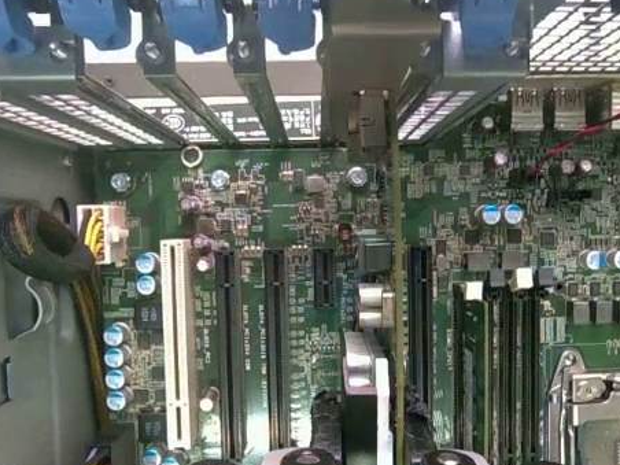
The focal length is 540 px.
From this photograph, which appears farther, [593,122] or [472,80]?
[593,122]

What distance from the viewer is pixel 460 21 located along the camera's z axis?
0.385ft

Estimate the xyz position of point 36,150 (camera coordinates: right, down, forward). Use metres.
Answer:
(-0.098, -0.029, 0.200)

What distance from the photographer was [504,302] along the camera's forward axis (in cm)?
22.7

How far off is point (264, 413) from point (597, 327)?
15.2cm

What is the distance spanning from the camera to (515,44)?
122 mm

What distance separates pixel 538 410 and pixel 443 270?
7.5 centimetres

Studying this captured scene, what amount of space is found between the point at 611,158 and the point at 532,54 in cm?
8.5

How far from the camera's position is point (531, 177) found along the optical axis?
0.740 feet

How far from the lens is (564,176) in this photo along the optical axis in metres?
0.228

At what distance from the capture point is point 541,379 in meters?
0.229

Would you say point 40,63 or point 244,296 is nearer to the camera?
point 40,63

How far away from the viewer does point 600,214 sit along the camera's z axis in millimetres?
230

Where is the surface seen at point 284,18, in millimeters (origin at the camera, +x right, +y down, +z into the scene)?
(-5, -44, 113)

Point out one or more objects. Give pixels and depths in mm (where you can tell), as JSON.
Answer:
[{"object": "gpu", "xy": [368, 388]}, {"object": "blue slot latches", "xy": [192, 3], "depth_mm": 110}, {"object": "green motherboard", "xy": [563, 205], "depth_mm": 230}]

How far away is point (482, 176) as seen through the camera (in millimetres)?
231

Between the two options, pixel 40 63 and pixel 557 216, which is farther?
pixel 557 216

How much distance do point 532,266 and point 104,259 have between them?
0.581 ft
